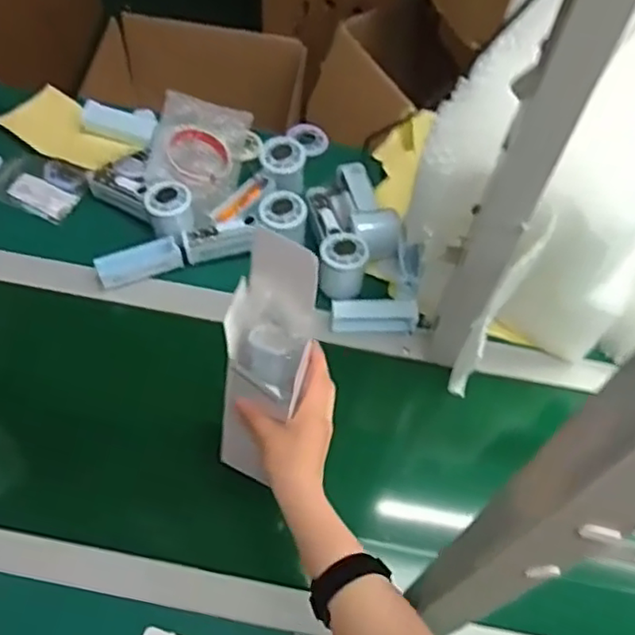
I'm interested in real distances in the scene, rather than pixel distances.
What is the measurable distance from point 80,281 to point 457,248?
0.449 m

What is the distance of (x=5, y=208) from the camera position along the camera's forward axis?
2.808 ft

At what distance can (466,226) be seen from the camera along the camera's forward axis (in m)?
0.659

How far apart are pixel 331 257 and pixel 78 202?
0.347 m

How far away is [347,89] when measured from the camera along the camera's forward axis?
5.910ft

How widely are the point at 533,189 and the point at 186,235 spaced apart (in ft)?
1.370

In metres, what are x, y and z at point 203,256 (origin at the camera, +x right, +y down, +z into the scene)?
(-0.143, -0.063, 0.806)

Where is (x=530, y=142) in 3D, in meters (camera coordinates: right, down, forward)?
(0.164, -0.124, 0.543)

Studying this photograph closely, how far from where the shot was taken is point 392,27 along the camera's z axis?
5.593 ft

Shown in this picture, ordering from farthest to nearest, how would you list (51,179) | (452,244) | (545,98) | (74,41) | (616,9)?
1. (74,41)
2. (51,179)
3. (452,244)
4. (545,98)
5. (616,9)

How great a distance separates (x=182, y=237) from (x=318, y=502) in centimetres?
43.1

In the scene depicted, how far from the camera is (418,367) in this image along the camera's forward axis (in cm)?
79.6

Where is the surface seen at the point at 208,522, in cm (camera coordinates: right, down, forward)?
(-14.9, 28.0, 79.4)

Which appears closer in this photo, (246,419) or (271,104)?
(246,419)

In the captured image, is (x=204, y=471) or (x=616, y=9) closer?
(x=616, y=9)

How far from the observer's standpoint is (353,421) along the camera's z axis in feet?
3.022

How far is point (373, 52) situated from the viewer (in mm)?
1747

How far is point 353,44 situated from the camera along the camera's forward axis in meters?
1.743

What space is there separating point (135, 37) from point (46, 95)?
56.0 centimetres

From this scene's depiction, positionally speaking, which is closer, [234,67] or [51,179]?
[51,179]

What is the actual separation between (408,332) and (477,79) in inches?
10.39

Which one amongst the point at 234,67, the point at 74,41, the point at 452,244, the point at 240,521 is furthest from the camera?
the point at 74,41

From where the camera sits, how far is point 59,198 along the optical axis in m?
0.856
